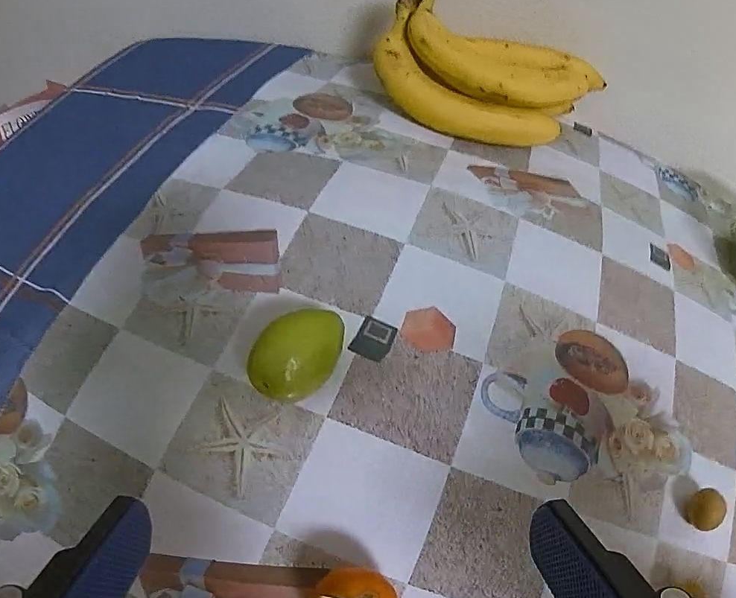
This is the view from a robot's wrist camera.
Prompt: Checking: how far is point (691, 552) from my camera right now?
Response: ~18.6 centimetres

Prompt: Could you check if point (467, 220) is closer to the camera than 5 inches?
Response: nope

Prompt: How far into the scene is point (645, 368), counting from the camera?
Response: ~25.3 centimetres

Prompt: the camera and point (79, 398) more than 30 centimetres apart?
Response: nope

